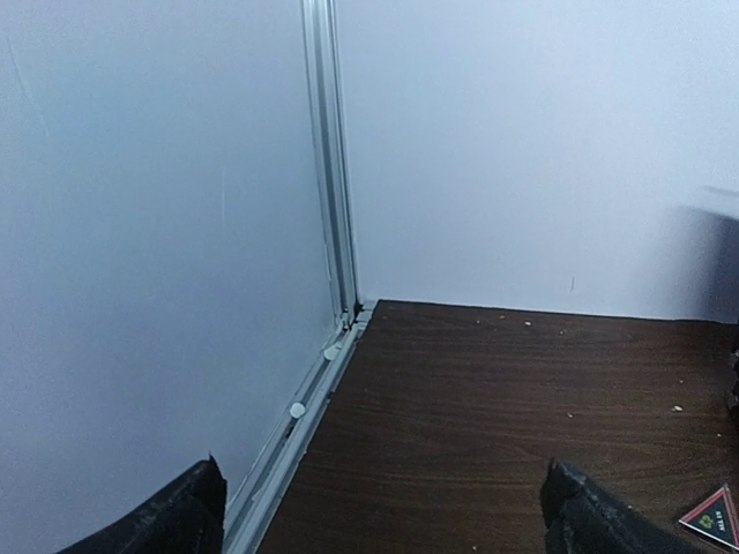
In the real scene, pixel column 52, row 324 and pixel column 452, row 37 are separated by 46.0 cm, point to point.
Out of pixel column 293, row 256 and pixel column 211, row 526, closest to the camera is pixel column 211, row 526.
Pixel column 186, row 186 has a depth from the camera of 25.2 cm.
